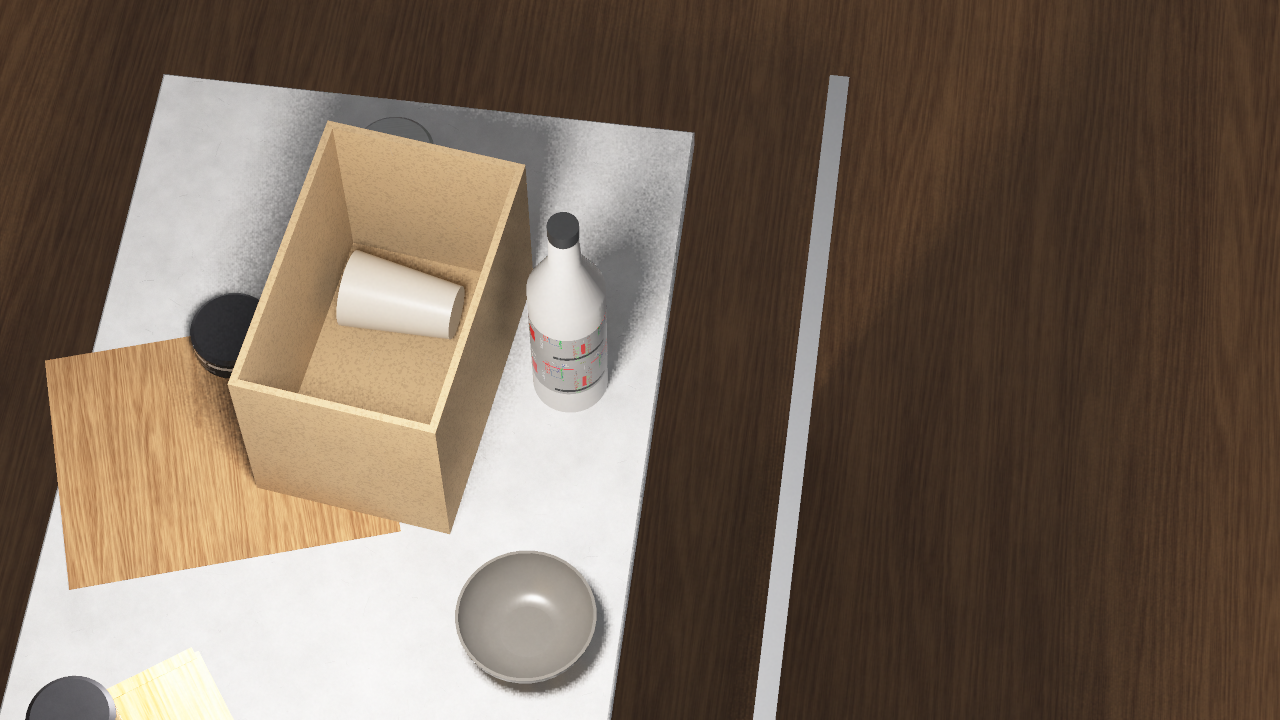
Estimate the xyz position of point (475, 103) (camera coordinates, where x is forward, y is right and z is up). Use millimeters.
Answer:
(3796, -227, 354)

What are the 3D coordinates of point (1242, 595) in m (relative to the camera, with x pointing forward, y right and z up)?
(3.445, 0.754, -0.295)

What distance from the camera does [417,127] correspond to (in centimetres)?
289.4

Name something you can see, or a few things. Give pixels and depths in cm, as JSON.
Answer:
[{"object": "bottle", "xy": [567, 322], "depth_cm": 261.0}, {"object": "can", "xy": [222, 331], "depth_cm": 277.7}]

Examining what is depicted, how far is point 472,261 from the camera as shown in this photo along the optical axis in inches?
111.50

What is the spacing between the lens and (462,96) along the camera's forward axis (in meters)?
3.80

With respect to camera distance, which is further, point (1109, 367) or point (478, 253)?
point (1109, 367)

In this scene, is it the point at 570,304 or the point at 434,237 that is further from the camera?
the point at 434,237

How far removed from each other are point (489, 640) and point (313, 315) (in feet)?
1.26

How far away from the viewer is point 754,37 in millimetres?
3848

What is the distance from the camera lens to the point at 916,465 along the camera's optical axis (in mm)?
3531

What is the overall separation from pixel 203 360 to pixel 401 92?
1.10 metres

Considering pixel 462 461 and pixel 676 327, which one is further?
pixel 676 327

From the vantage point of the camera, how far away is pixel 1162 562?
11.373ft

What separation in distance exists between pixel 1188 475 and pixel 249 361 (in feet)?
4.72

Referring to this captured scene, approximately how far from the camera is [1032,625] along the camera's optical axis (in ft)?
11.24

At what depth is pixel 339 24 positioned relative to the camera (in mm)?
3859

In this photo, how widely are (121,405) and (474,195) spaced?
420mm
